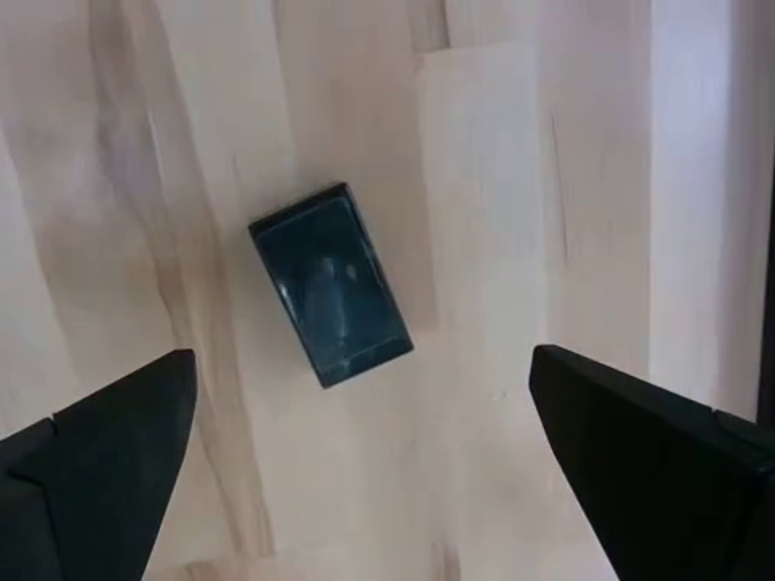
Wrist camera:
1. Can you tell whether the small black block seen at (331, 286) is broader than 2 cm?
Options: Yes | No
Yes
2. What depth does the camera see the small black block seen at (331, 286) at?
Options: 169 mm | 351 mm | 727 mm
169 mm
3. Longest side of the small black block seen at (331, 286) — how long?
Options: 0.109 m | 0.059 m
0.059 m
